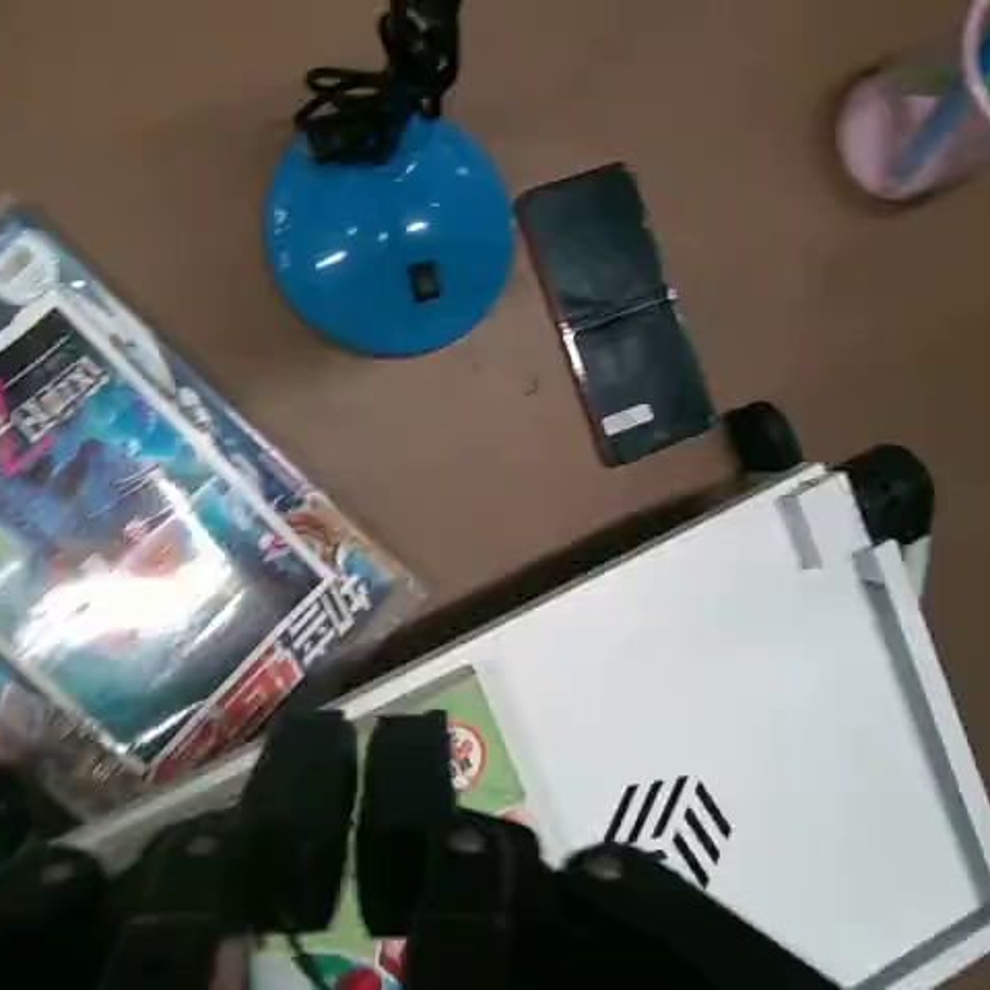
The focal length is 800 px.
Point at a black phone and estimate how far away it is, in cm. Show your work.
Pixel: (609, 298)
Edge pixels: (569, 178), (662, 447)
Apparent span = √((662 − 569)² + (447 − 178)²) = 285 px
Actual span ≈ 16.7 cm
Distance = focal length × actual span / apparent span = 800 × 16.7 / 285 = 46.9 cm
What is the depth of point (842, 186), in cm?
50.3
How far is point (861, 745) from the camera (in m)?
0.387
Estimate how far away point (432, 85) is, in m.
0.322
